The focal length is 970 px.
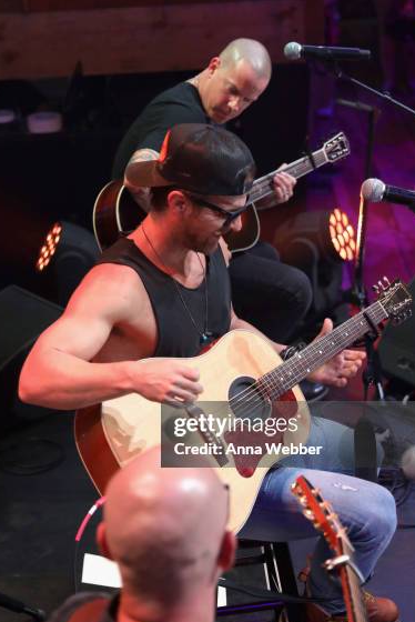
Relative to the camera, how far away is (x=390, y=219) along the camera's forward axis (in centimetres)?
699

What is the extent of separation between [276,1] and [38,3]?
1548 mm

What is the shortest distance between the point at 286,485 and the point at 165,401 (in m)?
0.57

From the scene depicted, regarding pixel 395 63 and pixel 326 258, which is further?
pixel 395 63

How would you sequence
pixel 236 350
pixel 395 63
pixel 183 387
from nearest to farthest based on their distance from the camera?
pixel 183 387
pixel 236 350
pixel 395 63

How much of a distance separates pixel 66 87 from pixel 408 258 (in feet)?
8.20

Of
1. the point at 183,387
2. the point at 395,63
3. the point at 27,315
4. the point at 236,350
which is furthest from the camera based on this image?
the point at 395,63

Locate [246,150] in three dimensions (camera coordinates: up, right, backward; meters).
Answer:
(0.49, 0.12, -2.98)

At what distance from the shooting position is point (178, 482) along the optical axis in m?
1.73

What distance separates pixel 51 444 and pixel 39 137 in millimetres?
1973

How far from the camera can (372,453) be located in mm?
3558

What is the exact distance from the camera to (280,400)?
3199 mm

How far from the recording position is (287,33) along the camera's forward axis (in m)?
6.39

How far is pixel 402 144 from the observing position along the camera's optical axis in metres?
8.11

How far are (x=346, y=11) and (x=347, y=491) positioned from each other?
6.44m

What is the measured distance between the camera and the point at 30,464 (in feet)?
15.1

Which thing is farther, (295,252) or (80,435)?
(295,252)

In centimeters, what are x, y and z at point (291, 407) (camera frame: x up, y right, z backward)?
(-32, 28, -320)

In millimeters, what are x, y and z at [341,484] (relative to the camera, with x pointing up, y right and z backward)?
(-540, 416, -3020)

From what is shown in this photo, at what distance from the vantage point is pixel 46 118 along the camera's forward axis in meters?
5.86

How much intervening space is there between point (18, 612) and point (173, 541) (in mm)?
2040

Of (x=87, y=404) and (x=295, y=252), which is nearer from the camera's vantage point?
(x=87, y=404)

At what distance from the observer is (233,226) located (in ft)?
10.5
